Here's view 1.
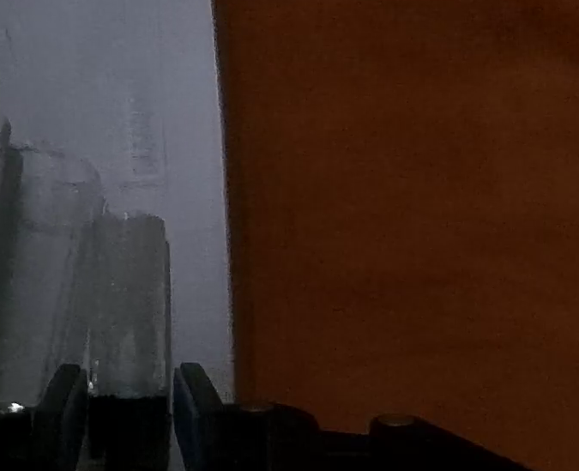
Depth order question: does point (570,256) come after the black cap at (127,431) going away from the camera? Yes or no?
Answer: Yes
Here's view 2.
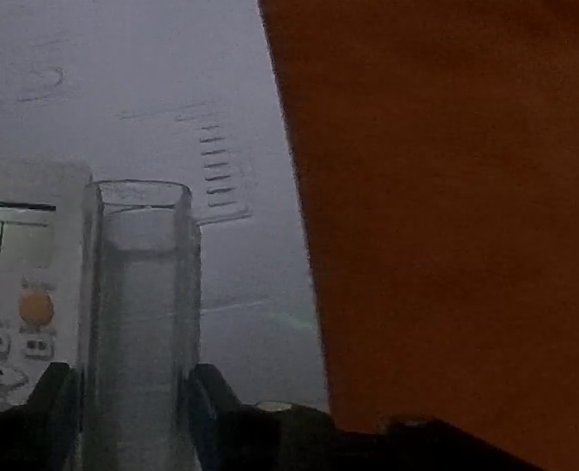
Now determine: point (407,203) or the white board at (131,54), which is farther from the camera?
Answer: Point (407,203)
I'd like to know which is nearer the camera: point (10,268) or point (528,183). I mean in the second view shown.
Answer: Point (10,268)
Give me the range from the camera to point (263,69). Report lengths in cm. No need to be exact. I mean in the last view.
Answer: 20 cm
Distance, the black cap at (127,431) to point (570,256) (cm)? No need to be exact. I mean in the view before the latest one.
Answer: 18 cm
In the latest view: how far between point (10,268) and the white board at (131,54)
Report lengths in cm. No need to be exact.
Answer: 8 cm
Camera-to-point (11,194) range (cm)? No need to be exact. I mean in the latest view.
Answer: 17 cm
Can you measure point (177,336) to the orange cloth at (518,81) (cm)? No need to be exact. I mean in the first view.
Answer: 17 cm
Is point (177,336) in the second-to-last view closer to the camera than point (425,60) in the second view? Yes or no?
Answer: Yes
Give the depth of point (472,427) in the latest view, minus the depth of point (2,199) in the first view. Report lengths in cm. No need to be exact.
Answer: 5 cm
